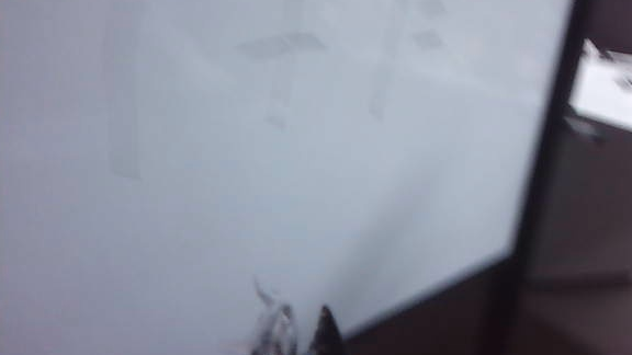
- how far ahead of the gripper tips is the whiteboard @ column 272, row 72 along its axis
(in inches) Format: JSON
- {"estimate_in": 9.7}
- gripper to the whiteboard @ column 272, row 72: go left or go right? Format: JSON
- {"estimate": "left"}
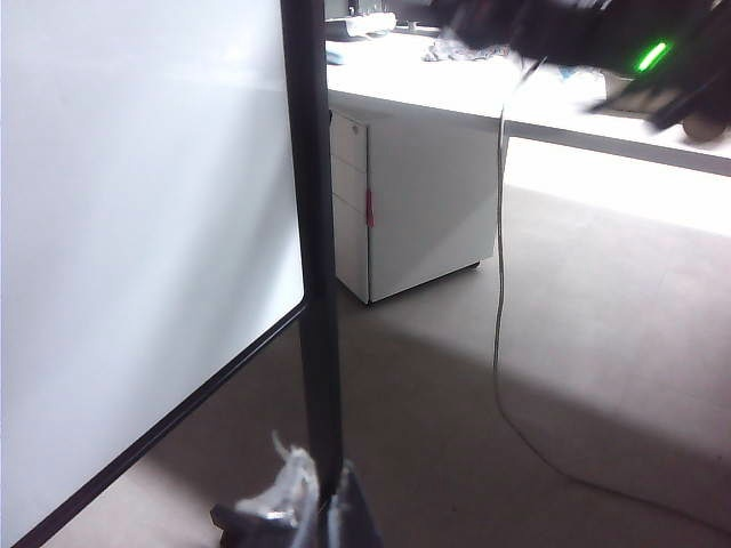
- how far ahead of the gripper tips is the whiteboard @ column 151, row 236 along its axis
(in inches) Format: JSON
- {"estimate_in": 9.5}
- gripper to the whiteboard: go left or go right? Format: JSON
- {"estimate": "left"}
